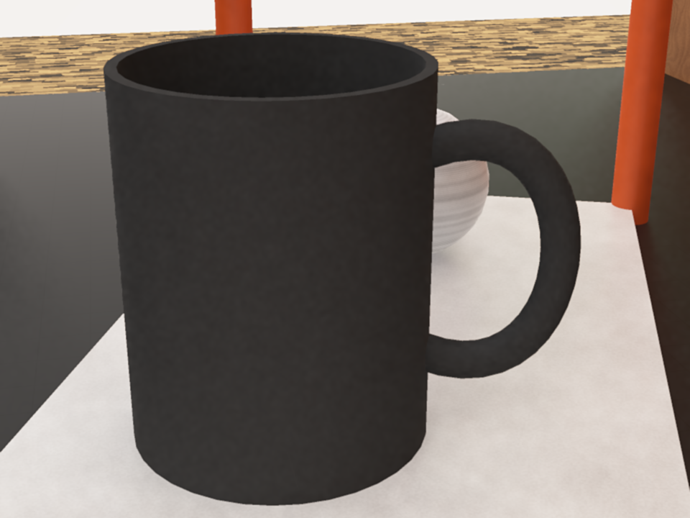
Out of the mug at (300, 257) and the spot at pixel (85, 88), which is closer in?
the mug at (300, 257)
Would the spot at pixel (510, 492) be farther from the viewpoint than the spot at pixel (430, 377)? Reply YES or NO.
NO
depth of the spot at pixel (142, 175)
about 240 mm
